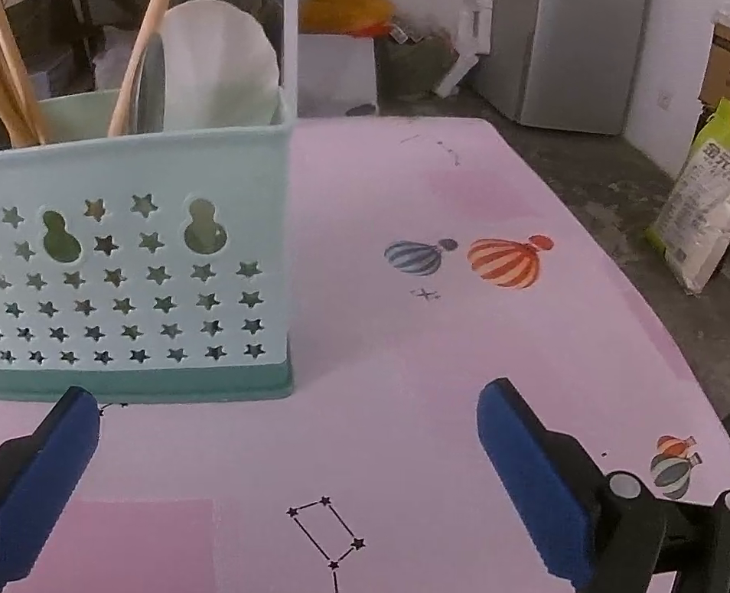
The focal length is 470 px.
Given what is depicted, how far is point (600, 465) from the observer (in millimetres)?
217

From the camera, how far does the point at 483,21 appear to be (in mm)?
1852

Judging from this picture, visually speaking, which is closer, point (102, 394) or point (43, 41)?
point (102, 394)

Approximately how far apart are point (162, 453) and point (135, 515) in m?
0.035

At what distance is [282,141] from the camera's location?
0.138 metres

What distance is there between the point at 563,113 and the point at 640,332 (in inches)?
72.17

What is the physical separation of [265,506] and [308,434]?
0.044 m

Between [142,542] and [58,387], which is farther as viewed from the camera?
[58,387]

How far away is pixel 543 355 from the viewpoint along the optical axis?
0.903ft

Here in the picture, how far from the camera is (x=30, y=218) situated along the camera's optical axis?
145 millimetres

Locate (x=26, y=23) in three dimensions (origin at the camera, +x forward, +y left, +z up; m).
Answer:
(1.211, 1.245, 1.035)

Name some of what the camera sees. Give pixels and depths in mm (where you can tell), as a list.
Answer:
- rice bag [711,190]
- mint-green utensil holder [106,274]: 166 mm
- pink tablecloth [481,366]: 265 mm
- metal spoon [148,90]: 149 mm

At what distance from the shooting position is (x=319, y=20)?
171.2 cm

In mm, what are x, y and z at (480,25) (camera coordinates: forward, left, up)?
(1873, -580, 1218)

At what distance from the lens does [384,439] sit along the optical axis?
0.224 meters

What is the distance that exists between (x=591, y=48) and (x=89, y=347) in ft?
6.794

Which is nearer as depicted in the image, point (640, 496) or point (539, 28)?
point (640, 496)

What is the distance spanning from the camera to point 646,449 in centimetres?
22.5
